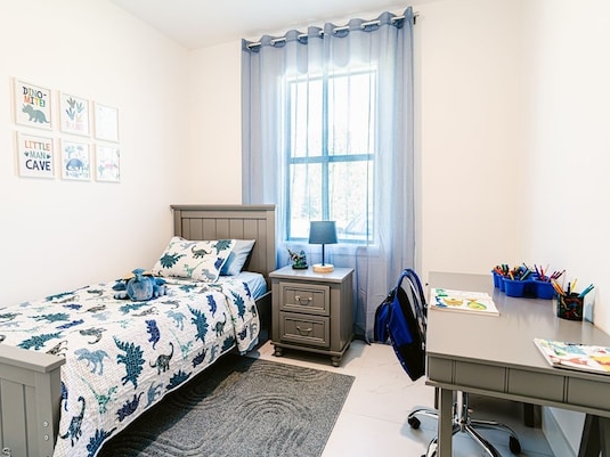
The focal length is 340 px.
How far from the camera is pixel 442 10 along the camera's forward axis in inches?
106

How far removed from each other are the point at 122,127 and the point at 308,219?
1718mm

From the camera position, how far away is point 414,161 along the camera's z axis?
2798mm

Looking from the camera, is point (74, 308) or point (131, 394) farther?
point (74, 308)

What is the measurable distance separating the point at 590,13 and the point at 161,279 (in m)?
2.74

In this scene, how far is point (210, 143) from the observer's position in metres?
3.47

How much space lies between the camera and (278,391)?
2.16 metres

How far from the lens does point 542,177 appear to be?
203 cm

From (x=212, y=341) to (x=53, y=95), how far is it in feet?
6.30

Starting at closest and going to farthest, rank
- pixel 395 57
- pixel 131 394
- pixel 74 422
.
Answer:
pixel 74 422, pixel 131 394, pixel 395 57

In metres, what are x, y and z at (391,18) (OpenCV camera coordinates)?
(0.69, -1.68, 2.74)

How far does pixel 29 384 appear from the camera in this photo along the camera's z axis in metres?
1.24

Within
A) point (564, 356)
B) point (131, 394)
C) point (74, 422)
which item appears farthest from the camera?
point (131, 394)

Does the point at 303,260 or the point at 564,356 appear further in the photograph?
the point at 303,260

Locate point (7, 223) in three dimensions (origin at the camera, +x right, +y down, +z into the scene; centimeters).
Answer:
(-176, -3, 198)

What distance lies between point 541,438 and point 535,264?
36.9 inches

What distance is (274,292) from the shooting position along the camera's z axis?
267 cm

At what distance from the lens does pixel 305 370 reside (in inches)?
95.6

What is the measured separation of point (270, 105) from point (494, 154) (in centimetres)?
190

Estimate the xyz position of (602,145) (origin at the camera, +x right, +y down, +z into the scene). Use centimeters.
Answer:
(112, -31, 132)

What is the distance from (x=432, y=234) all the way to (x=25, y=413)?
105 inches

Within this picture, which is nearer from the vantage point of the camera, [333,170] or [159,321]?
[159,321]

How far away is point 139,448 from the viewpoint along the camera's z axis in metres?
1.65
